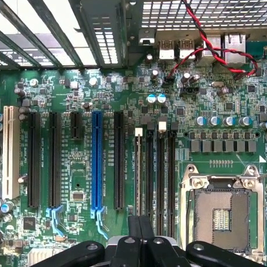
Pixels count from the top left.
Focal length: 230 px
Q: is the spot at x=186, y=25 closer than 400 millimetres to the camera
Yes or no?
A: yes
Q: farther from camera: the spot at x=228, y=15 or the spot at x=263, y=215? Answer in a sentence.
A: The spot at x=263, y=215 lies farther out.
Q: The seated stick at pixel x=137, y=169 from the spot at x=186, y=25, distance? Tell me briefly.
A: Best guess: 129 millimetres.
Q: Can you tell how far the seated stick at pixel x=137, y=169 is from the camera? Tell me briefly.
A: Estimated at 215 millimetres.
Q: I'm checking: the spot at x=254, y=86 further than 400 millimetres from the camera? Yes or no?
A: no
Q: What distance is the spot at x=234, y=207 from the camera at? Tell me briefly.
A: Around 214 millimetres.
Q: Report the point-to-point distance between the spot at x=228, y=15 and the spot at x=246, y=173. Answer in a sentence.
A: My estimate is 137 millimetres.
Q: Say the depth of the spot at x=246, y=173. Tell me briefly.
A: Somewhere near 217 millimetres.
